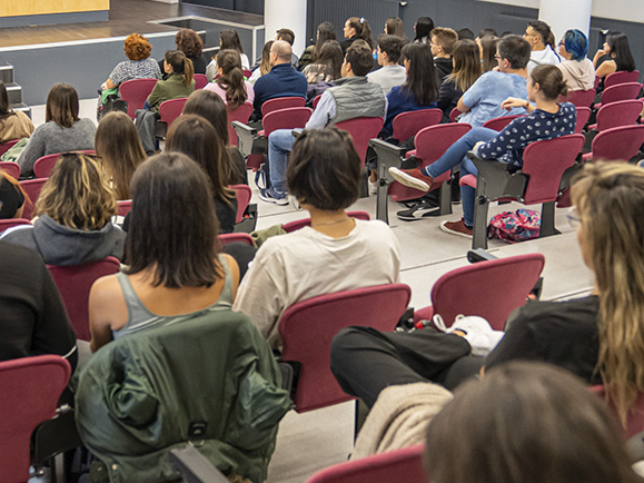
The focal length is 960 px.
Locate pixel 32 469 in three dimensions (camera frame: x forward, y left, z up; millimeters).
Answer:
(2915, 872, -685)

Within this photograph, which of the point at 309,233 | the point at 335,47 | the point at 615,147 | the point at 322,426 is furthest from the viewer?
the point at 335,47

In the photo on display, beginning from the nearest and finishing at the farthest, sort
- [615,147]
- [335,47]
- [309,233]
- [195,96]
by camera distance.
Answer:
[309,233] < [195,96] < [615,147] < [335,47]

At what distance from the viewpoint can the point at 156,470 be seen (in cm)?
253

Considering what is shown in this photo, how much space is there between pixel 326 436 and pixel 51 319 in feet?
4.13

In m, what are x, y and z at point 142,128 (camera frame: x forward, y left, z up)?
(6.71, 1.26, 0.79)

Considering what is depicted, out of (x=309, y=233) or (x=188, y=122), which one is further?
(x=188, y=122)

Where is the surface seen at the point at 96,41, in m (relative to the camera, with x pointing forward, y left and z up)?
(11.59, 2.75, 2.43)

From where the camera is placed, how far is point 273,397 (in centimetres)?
254

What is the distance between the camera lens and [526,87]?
6.61 meters

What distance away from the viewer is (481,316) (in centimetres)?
326

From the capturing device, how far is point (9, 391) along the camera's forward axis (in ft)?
8.13

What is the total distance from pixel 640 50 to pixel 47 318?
10594 mm

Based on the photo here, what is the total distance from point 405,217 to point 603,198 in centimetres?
432

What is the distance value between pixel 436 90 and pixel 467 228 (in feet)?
3.94

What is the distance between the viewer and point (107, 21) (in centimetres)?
1320

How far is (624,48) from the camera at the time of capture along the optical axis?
855 centimetres

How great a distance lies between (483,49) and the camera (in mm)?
8080

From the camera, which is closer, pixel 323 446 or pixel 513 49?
pixel 323 446

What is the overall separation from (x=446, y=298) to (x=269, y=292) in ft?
1.87

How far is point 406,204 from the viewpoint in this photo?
22.2 feet

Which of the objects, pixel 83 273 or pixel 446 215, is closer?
pixel 83 273

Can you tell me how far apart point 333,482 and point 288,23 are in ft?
37.4
